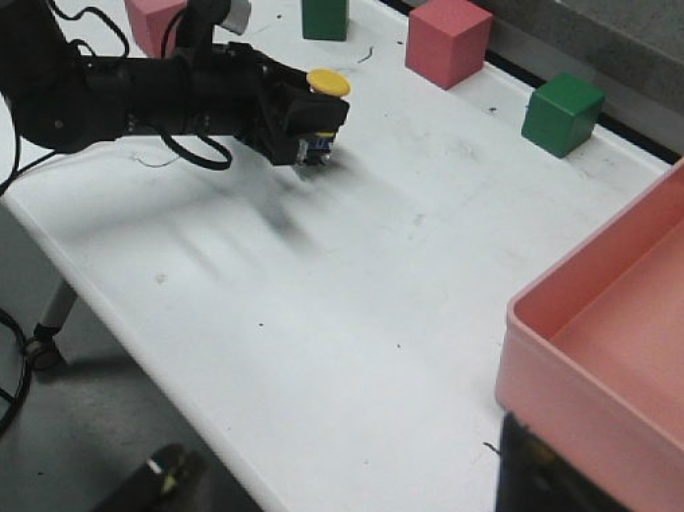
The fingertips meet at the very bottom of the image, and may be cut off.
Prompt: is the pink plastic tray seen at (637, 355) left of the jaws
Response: No

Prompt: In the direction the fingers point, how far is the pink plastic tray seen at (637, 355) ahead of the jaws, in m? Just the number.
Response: 0.346

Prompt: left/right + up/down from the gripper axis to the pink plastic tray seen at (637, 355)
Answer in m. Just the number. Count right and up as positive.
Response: (0.214, -0.133)

